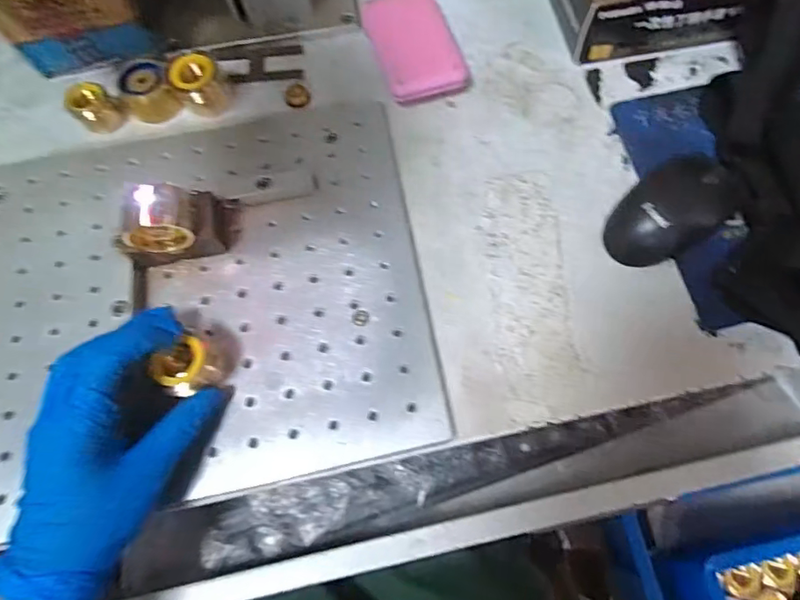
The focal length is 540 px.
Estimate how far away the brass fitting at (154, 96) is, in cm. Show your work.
Opposite edges: (133, 63), (162, 123)
Real size ≈ 5.4 cm
Size in pixels = √((162 − 133)² + (123 − 63)²) = 67 px
Depth = focal length × real size ÷ size in pixels = 540 × 5.4 ÷ 67 = 43.5 cm
